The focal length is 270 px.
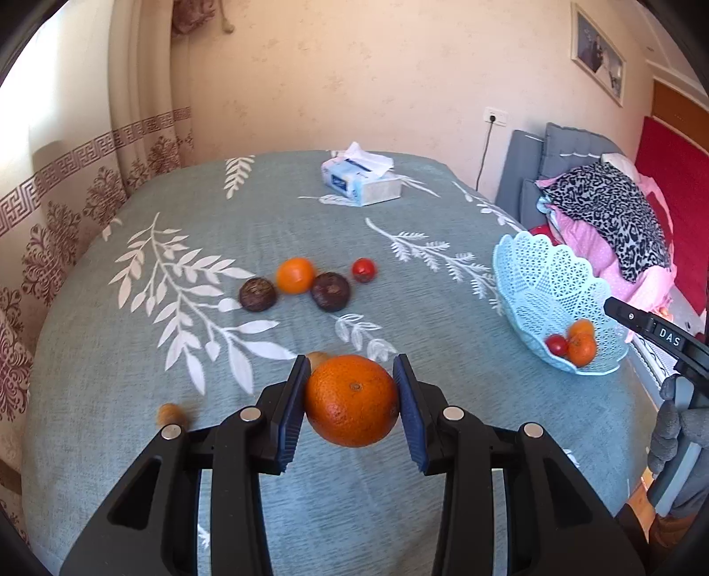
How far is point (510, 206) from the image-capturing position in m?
1.413

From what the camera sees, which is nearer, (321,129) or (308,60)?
(308,60)

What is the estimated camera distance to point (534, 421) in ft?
0.605

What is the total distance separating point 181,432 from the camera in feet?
0.203

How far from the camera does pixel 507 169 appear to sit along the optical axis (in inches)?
53.32

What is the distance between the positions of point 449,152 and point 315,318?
1.376m

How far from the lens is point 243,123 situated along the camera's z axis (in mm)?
921

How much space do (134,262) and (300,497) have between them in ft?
1.146

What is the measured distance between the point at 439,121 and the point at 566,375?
133.1 cm

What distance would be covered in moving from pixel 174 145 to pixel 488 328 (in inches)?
35.58

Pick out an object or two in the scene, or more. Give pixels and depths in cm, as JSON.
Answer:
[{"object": "tissue box", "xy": [360, 180], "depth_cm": 41.2}, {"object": "red tomato", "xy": [364, 269], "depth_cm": 29.8}]

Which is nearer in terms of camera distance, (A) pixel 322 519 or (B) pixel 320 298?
(A) pixel 322 519

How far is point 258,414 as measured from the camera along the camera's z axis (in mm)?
74

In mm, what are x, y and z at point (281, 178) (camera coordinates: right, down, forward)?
(-136, -223, 488)

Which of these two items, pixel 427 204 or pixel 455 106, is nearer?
pixel 427 204

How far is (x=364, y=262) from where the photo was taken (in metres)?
0.301

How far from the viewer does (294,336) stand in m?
0.247

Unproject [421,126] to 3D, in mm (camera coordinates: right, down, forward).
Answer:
(343, -813, 1131)
